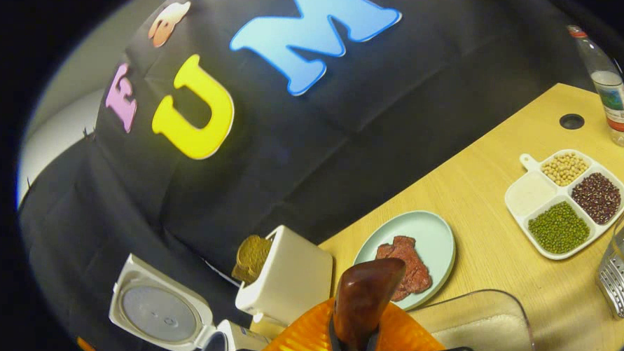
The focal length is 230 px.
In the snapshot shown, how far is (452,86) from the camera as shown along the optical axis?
0.39 meters

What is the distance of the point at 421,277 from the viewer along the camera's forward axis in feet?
0.84

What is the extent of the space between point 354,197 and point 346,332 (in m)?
0.51

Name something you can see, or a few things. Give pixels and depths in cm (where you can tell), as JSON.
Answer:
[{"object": "wooden table", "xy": [489, 260], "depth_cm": 20.0}, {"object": "bottle", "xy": [608, 88]}, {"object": "dark wooden spoon", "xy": [360, 292], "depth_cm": 7.4}, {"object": "clear tray", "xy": [486, 331]}, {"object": "divided dish", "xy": [531, 192], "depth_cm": 19.8}, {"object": "pale plate", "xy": [437, 243], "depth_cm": 29.4}]

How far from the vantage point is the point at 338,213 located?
1.989ft

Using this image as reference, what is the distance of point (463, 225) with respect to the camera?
284 mm

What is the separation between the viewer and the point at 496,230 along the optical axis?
22.4cm

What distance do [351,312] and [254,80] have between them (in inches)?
22.36

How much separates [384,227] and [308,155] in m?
0.27

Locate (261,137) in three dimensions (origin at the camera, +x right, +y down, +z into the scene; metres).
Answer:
(-0.131, -0.111, 0.563)

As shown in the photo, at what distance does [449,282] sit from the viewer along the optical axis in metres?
0.23

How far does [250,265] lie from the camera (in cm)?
34.7

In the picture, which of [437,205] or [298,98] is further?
[298,98]

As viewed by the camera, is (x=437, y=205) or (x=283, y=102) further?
(x=283, y=102)

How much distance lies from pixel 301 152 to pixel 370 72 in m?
0.27

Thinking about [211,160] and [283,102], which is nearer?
[283,102]

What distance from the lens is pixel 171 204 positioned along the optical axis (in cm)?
72.7

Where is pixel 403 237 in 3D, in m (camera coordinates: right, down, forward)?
(0.157, 0.120, 0.353)
